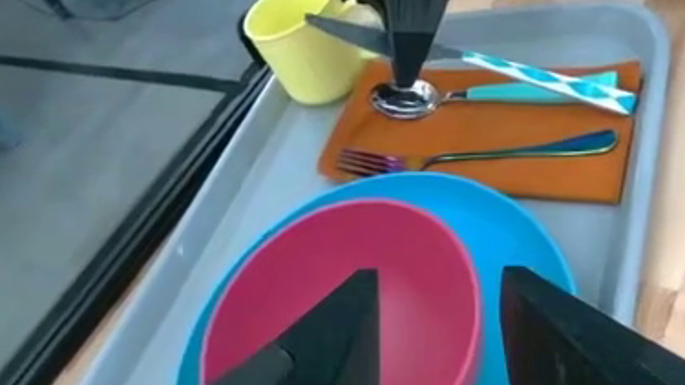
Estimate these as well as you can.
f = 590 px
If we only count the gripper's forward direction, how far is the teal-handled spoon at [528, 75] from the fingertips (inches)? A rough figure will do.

That'd be 14 inches.

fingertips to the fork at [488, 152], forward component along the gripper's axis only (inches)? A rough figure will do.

About 12 inches along the axis.

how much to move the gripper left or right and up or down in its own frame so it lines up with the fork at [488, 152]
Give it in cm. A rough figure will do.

It's 6 centimetres right and 6 centimetres down.

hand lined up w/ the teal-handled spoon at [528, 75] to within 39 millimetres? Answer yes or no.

No

